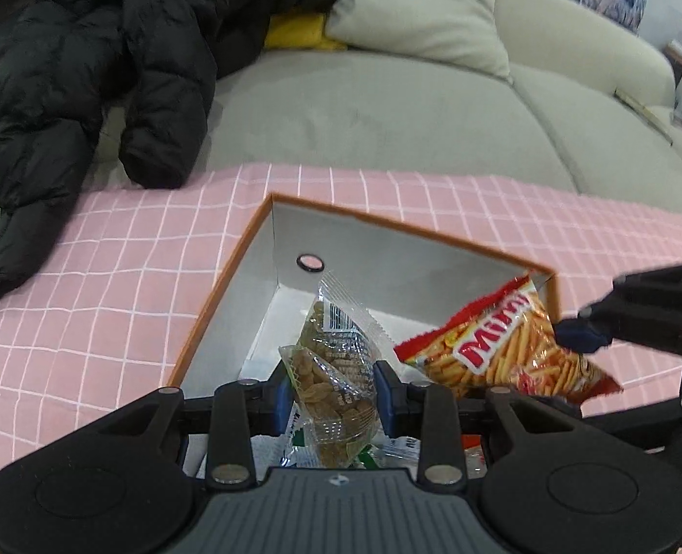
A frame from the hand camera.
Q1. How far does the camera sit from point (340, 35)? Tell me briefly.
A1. Somewhere near 58.9 centimetres.

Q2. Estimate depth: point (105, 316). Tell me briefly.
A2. Roughly 27.6 centimetres from the viewpoint.

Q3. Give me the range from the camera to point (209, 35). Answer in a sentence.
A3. I'd estimate 38.2 centimetres.

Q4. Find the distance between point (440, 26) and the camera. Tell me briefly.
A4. Estimated at 59.0 centimetres.

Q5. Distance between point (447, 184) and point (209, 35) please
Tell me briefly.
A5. ~37.2 centimetres

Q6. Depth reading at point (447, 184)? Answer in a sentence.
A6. I'd estimate 42.6 centimetres.

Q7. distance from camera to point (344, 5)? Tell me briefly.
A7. Estimated at 55.2 centimetres.

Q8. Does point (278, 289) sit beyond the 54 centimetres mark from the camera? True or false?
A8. false

